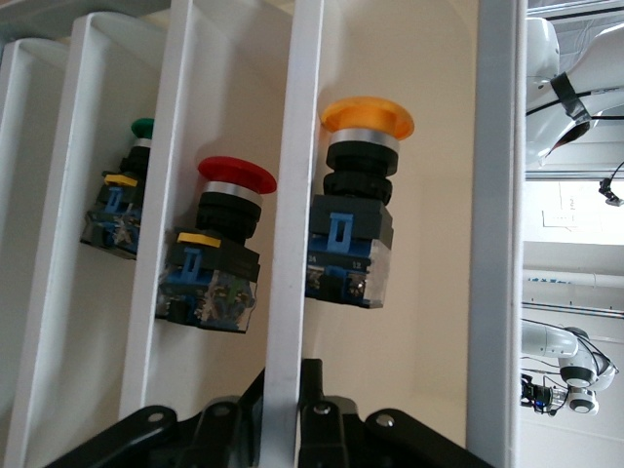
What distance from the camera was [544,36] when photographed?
597mm

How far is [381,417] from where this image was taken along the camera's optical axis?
0.11 metres

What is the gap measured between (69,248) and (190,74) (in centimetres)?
10.8

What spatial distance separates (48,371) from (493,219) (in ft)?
0.69

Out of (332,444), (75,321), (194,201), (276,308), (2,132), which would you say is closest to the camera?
(332,444)

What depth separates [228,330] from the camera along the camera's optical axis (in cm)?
16.8

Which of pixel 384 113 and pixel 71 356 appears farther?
pixel 71 356

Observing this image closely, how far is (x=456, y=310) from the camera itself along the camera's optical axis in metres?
0.38

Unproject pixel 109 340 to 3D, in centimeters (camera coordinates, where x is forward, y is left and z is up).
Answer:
(21.2, 11.6, -5.8)

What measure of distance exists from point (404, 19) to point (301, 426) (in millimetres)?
175

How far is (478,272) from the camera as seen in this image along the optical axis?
10.3 centimetres

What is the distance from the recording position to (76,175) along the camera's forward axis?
194 mm

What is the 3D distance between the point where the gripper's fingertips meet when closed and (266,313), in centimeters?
5.0

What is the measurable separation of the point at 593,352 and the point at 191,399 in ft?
5.26

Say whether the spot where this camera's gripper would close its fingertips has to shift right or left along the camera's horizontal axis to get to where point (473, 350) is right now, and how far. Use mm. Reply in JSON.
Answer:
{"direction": "right", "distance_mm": 53}

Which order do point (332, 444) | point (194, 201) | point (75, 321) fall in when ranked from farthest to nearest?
1. point (75, 321)
2. point (194, 201)
3. point (332, 444)

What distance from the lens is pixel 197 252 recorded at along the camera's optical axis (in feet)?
0.53

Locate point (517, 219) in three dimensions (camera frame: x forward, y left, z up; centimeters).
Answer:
(10.1, -5.4, 0.5)

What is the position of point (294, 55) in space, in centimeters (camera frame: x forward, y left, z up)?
(13.6, 0.7, 6.6)

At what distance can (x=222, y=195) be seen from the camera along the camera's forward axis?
17.1 cm

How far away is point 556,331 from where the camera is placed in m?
1.33

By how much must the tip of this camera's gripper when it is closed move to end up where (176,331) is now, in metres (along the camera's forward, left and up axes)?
(0.005, 0.052, 0.020)

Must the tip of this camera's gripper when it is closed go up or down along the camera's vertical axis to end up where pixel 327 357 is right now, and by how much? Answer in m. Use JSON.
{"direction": "down", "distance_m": 0.020}

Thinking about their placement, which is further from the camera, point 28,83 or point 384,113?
point 28,83

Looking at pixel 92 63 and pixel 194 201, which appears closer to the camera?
pixel 194 201

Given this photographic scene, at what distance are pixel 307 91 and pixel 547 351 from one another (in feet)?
5.00

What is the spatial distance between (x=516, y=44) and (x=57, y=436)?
255 mm
